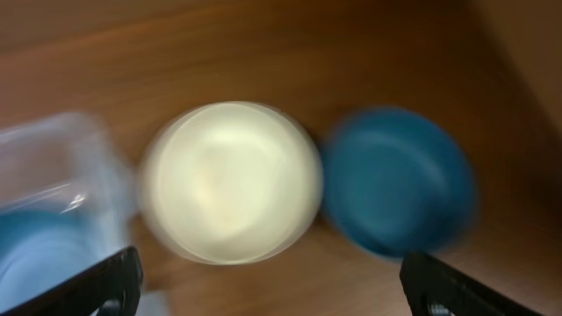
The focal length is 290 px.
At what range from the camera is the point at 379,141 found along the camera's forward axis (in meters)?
0.423

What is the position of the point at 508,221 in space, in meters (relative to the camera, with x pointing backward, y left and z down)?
(-0.409, -0.334, 0.094)

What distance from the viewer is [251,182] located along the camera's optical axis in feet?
1.308

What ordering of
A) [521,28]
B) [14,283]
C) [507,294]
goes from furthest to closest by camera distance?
[521,28] > [507,294] > [14,283]

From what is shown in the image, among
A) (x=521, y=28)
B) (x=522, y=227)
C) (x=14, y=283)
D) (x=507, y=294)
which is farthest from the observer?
(x=521, y=28)

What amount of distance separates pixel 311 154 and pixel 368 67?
0.183 m

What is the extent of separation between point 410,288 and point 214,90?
397mm

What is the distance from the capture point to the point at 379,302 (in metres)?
0.367

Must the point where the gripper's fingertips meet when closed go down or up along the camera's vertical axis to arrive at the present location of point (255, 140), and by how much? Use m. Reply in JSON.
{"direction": "up", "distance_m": 0.059}

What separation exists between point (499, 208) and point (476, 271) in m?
0.101

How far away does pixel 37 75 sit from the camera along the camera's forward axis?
420mm

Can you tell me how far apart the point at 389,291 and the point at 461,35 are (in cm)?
44.8

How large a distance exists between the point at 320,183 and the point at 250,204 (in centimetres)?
10.1

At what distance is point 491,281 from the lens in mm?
384

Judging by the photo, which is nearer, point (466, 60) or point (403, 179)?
point (403, 179)

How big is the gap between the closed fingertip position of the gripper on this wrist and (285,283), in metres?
0.299

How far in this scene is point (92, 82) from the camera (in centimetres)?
42.3

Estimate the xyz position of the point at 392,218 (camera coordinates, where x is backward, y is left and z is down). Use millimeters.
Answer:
(-397, -159, 86)

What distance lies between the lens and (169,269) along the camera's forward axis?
361 mm

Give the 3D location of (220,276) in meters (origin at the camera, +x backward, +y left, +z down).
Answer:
(-0.363, 0.074, 0.152)

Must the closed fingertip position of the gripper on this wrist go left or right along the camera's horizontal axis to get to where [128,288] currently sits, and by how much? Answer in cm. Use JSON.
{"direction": "left", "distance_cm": 4.5}

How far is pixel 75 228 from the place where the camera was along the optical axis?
1.189 ft

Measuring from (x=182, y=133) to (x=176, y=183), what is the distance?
67 millimetres

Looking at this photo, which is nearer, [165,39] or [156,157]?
[156,157]

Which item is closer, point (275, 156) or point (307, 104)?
point (275, 156)

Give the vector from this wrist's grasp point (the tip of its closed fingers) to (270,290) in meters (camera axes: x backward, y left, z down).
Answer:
(-0.267, 0.009, 0.135)

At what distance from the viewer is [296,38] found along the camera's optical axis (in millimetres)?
471
